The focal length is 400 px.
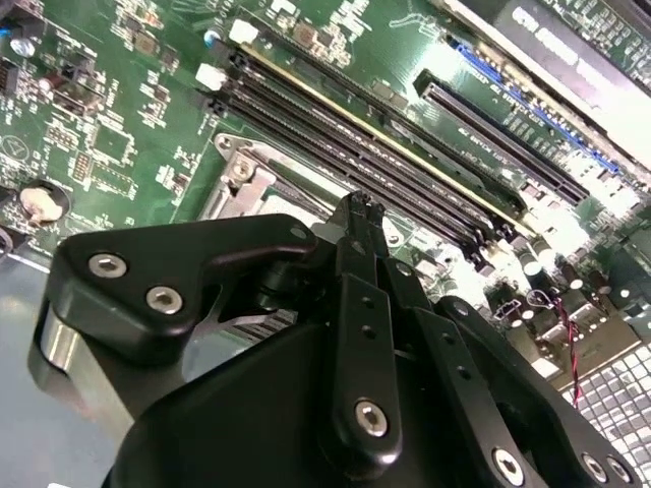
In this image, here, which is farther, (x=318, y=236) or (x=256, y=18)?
(x=256, y=18)

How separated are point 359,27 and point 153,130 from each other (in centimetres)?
10.0

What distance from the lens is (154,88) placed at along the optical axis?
0.557 ft

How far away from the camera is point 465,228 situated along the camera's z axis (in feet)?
0.64

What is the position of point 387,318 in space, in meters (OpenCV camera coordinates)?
(0.014, 0.018, 0.091)

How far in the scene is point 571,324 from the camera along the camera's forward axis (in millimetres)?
195

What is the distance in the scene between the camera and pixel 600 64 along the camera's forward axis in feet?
0.30

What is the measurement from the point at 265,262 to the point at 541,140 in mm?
138

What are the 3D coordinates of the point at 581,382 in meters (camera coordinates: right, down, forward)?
(0.132, 0.073, 0.205)

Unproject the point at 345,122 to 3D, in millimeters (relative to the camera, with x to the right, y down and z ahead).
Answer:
(9, -49, 168)

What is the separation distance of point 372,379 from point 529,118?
145mm

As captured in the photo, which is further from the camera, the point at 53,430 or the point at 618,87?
the point at 53,430

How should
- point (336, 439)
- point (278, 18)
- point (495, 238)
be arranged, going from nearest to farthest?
point (336, 439), point (278, 18), point (495, 238)

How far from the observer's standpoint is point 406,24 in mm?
151

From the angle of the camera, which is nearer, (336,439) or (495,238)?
(336,439)

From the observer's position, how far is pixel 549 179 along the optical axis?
173 millimetres

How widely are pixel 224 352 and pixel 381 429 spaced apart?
0.20 meters

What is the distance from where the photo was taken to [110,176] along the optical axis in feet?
0.64

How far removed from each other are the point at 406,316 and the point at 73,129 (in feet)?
0.56

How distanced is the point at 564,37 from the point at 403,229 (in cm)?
12.2

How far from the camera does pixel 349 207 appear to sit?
150 millimetres

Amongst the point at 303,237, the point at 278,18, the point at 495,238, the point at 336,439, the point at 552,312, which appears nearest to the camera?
the point at 336,439

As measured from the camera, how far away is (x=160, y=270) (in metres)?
0.08
